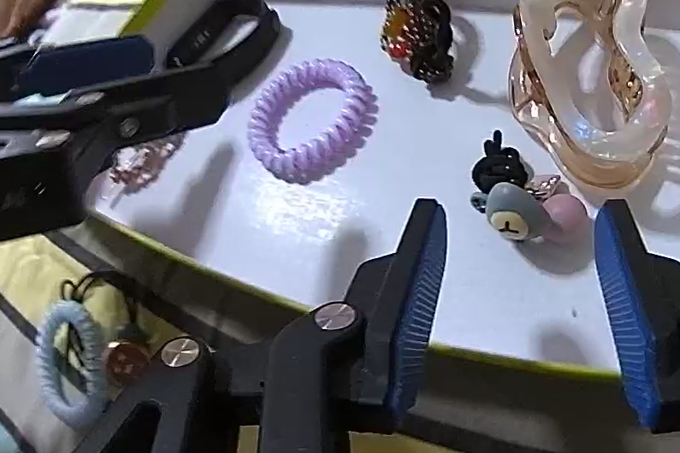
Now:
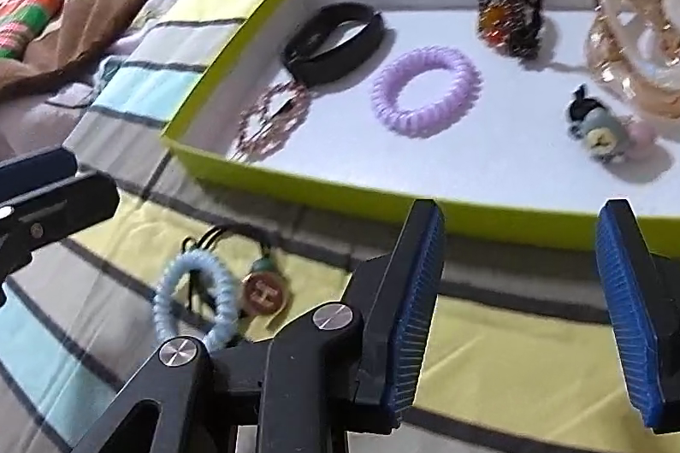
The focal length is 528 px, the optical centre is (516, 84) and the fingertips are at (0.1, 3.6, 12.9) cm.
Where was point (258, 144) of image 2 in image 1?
[133, 173]
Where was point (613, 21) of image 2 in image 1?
[539, 51]
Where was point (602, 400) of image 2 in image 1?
out of view
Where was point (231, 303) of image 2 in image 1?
[99, 372]
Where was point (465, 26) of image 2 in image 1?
[371, 29]
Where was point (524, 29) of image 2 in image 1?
[431, 46]
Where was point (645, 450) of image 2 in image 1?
out of view
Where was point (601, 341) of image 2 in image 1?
out of view
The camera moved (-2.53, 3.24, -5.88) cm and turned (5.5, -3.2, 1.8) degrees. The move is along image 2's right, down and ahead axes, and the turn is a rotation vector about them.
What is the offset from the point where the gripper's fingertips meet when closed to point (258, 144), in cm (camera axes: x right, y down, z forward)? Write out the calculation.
Same point in image 1: (133, 173)
Lens distortion: too large to triangulate
Estimated depth ≈ 25.2 cm
Right of the camera ≈ -13.5 cm
Down from the camera ≈ 3.1 cm
Offset = (right, down, depth) − fingertips = (-13.5, 3.1, 25.2) − (0.1, 3.6, 12.9) = (-13.6, -0.5, 12.3) cm
Is that point where the fingertips would close? no
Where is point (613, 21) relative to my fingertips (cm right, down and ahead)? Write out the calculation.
Same point in image 1: (539, 51)
Lens distortion: small
With the camera's turn undone = (539, 51) rotated by (-5.5, 3.2, -1.8) degrees = (568, 101)
Shift in y = 101 − 21 = 80 px
Pixels from centre = 101 − 84 = 17 px
Depth = (focal length × move down − pixels from centre × move ahead) ÷ shift = (528 × 3.24 − 17 × (-5.88)) ÷ 80 = (1710.72 − (-99.96)) ÷ 80 = 1810.68 ÷ 80 = 22.6 cm
Right of the camera = (x − centre x) × depth ÷ focal length = (613 − 516) × 22.6 ÷ 528 = 4.2 cm
Down from the camera = (y − centre y) × depth ÷ focal length = (21 − 84) × 22.6 ÷ 528 = -2.7 cm
Offset = (right, down, depth) − fingertips = (4.2, -2.7, 22.6) − (0.1, 3.6, 12.9) = (4.1, -6.3, 9.7) cm
Is that point where the fingertips would close? no
